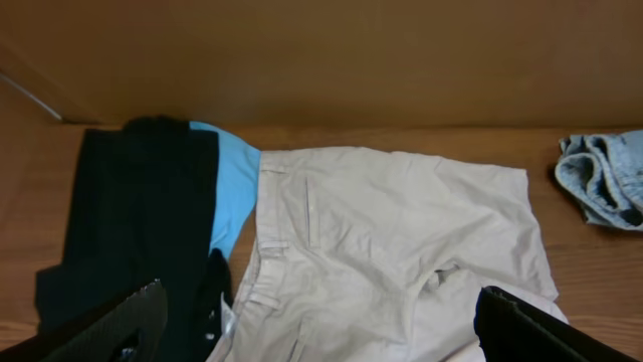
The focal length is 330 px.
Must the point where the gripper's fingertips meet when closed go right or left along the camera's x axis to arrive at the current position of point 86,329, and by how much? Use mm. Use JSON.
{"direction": "left", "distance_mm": 46}

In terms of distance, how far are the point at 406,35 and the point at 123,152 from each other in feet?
1.758

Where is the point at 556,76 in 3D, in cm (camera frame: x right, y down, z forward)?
(40.3, -18.2, 55.9)

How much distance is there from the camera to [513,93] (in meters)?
0.594

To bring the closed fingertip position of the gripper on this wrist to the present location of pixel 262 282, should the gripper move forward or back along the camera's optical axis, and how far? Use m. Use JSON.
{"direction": "forward", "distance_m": 0.434}

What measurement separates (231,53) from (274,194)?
249 mm

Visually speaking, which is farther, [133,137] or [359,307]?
[133,137]

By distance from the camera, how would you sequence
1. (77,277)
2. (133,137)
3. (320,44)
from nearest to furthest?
(320,44), (77,277), (133,137)

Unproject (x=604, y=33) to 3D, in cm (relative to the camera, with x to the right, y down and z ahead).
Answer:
(41.5, -21.9, 47.7)

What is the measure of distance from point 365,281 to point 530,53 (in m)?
0.447

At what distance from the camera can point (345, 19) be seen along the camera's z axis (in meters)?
0.435

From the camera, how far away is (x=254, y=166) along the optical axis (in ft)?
2.082

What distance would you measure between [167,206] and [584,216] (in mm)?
768

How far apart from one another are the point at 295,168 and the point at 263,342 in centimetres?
30.4

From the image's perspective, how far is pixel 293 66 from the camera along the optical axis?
0.519m

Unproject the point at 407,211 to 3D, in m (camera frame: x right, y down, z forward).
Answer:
(0.155, 0.054, 0.601)

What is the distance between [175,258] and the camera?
1.738 feet

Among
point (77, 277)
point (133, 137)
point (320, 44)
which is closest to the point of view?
point (320, 44)

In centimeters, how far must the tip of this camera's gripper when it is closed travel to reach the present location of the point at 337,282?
46.7

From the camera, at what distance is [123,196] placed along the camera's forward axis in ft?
1.885

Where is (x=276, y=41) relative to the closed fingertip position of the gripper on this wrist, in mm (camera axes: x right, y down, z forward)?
(-66, -236, 373)

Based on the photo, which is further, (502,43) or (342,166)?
(342,166)

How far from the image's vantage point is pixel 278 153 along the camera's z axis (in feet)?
2.114

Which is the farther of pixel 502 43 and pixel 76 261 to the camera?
pixel 76 261

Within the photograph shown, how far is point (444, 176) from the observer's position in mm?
627

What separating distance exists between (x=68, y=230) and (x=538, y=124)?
3.063ft

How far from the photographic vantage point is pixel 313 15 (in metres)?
0.428
